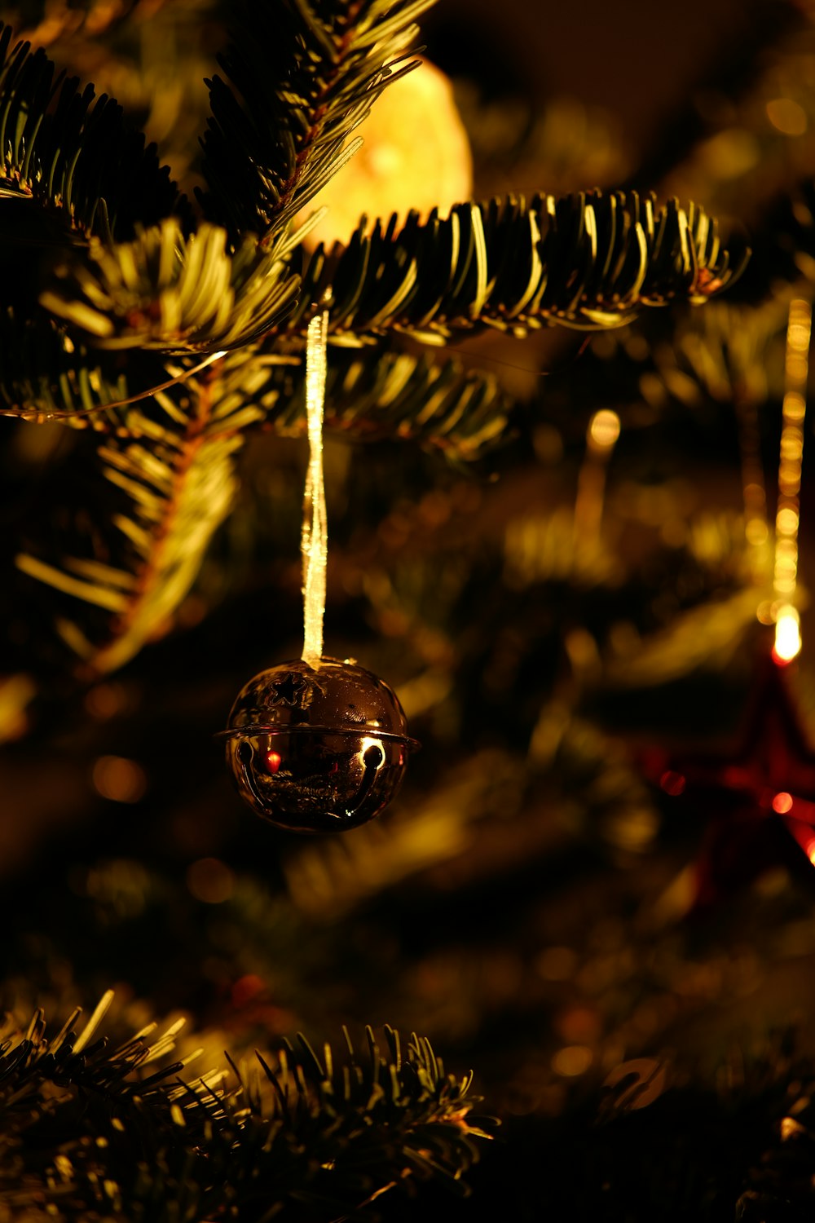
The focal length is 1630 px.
**The gold jingle bell ornament @ (313, 697) length? (in inches)**
Approx. 4.3 inches.

**How far away from the viewer does the hanging string loop @ (313, 493) sit? (in inches)**
Approx. 14.5 inches.

**To grasp the gold jingle bell ornament @ (313, 697), what opening width is needed? (in inches)**
Approx. 1.3 inches.

**Would the pine branch @ (516, 266) go between two walls 2 inches apart? Reply YES or NO.**
YES.

**What depth would a depth sensor at the camera report for the gold jingle bell ornament @ (313, 697)? (in inches)**
Approx. 13.7 inches.

**What is the real-world size of the hanging string loop @ (313, 493) at its longest? (in inches)**
Approx. 3.2 inches.

**How far away does the pine branch @ (516, 266) sit from the point where this was shot? (in inches)**
Approx. 13.7 inches.

